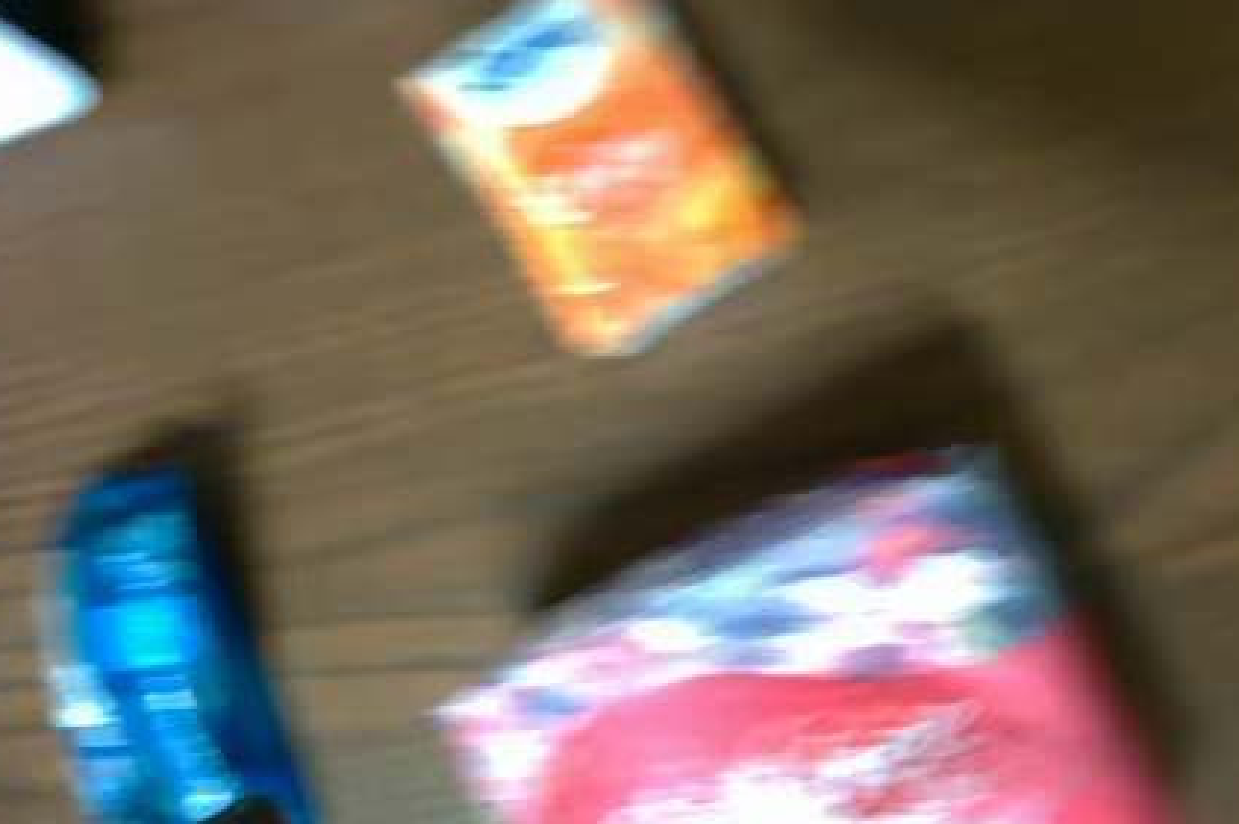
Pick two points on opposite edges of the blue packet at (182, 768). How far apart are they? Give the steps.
True span: about 5.4 cm
Opposite edges: (84, 804), (284, 733)
Span in the image = sqrt((284 - 84)^2 + (804 - 733)^2) = 212 px
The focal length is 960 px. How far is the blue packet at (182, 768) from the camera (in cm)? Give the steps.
Depth = focal length * true span / span in the image = 960 * 5.4 / 212 = 24.5 cm
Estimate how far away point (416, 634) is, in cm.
26.3
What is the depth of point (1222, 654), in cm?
23.7
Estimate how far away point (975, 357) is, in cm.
23.6
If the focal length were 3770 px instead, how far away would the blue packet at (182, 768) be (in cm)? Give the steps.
Depth = focal length * true span / span in the image = 3770 * 5.4 / 212 = 96.0 cm
